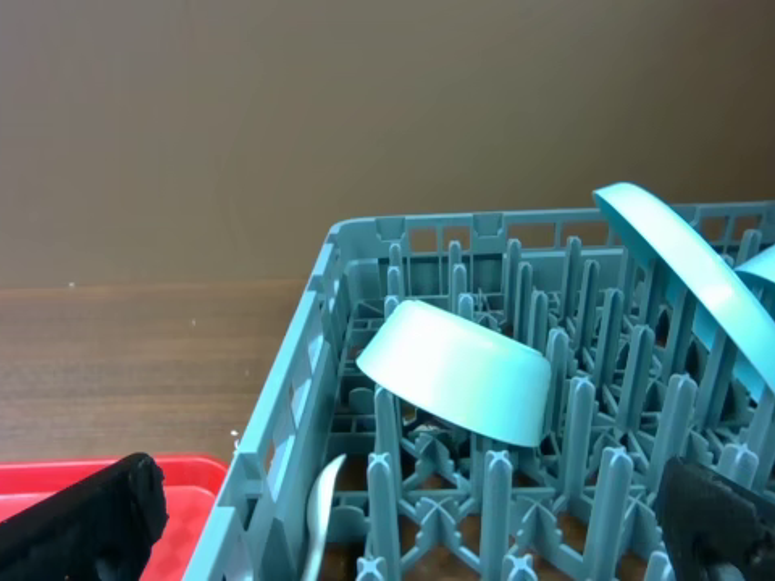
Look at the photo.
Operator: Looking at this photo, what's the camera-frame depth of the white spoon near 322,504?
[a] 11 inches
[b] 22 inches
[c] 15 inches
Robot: a
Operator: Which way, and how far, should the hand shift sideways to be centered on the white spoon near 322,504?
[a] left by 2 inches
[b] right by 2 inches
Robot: a
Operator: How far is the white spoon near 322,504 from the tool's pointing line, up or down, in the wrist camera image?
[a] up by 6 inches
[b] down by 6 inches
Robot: b
